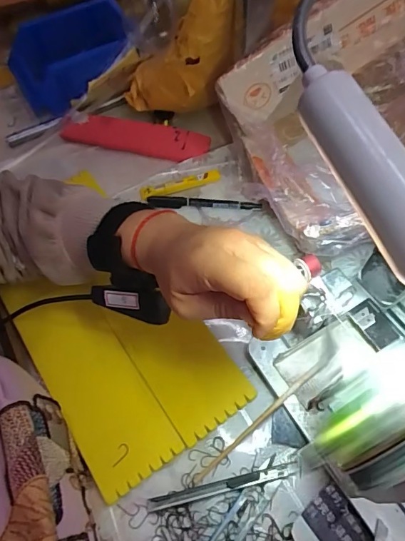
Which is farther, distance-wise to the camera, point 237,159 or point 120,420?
point 237,159

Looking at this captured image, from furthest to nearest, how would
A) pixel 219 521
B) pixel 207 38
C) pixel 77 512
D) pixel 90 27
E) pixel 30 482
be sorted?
1. pixel 90 27
2. pixel 207 38
3. pixel 219 521
4. pixel 77 512
5. pixel 30 482

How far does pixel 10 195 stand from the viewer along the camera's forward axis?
15.01 inches

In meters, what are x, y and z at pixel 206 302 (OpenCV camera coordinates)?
(0.003, 0.021, 0.268)

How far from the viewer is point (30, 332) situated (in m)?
0.429

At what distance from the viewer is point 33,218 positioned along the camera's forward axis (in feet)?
1.183

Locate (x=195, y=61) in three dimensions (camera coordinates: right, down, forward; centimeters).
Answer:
(-0.8, -23.5, 46.8)

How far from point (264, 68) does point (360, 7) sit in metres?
0.106

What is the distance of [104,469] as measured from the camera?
0.365 m

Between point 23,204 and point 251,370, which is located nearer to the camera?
point 23,204

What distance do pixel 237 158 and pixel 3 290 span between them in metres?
0.322

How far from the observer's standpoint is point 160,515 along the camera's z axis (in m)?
0.357

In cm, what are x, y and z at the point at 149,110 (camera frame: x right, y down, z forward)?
(-7.4, -22.1, 57.9)

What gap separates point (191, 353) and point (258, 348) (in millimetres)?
65

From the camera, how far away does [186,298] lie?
0.892 feet

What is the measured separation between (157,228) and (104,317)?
16.2 cm

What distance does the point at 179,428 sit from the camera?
379mm

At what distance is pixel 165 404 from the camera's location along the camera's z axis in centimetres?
39.1

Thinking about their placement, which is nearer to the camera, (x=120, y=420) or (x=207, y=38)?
(x=120, y=420)

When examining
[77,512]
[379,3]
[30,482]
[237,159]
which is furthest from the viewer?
[237,159]

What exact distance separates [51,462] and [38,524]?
2.24 inches

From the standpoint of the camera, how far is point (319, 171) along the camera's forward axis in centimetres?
40.5

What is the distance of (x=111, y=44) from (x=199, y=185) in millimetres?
245
